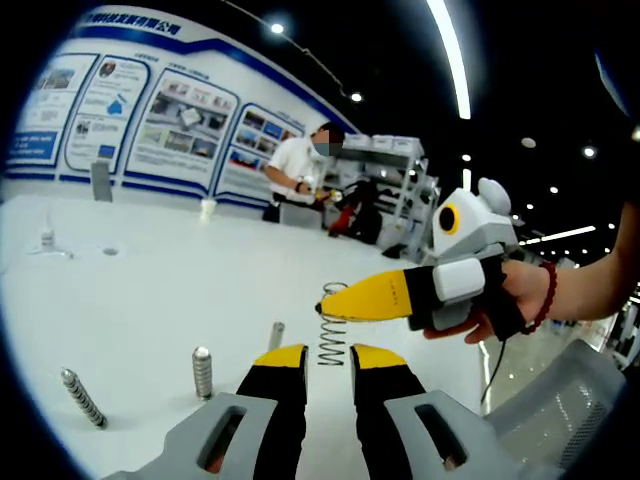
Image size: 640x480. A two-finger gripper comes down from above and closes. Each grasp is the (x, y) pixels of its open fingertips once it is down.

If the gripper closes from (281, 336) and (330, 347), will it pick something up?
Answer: No

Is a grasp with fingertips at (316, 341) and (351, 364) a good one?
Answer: Yes

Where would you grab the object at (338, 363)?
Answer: [[306, 348], [353, 361]]

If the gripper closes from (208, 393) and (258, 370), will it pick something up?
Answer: No

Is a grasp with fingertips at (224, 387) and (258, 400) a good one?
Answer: No

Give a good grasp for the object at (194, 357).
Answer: [[181, 375], [224, 378]]

